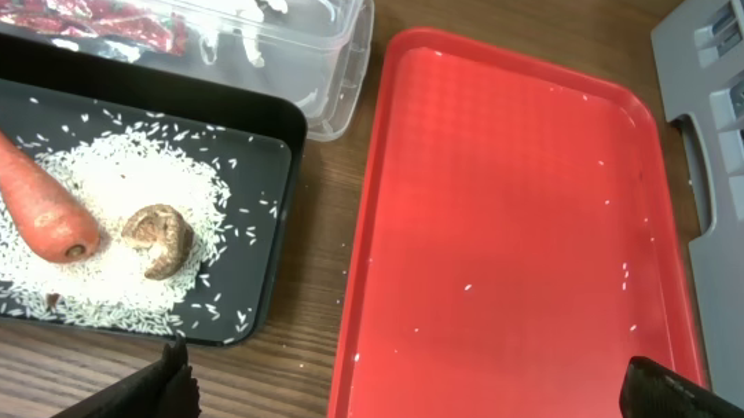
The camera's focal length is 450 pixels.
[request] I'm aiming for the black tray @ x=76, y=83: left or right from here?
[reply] left
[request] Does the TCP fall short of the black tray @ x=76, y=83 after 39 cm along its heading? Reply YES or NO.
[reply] NO
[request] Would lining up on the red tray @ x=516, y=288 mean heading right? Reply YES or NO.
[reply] YES
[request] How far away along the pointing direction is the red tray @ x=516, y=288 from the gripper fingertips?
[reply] approximately 23.6 cm
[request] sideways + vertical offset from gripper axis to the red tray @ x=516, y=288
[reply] 8.9 cm right and 13.7 cm down
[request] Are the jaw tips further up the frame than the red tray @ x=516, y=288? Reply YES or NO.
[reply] NO
